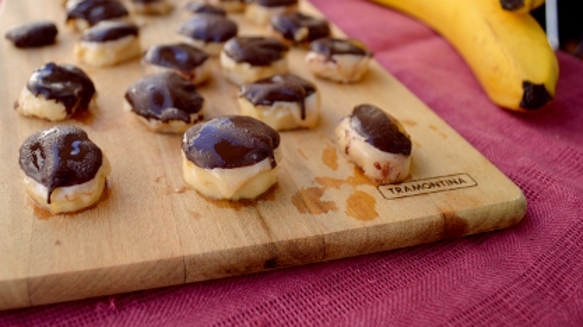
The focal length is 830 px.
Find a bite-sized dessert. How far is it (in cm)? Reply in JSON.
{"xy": [231, 158], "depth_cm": 32.4}
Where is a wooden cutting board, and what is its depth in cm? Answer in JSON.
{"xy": [150, 182], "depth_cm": 34.1}
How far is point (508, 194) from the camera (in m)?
0.34
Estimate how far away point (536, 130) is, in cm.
39.6
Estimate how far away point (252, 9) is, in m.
0.50
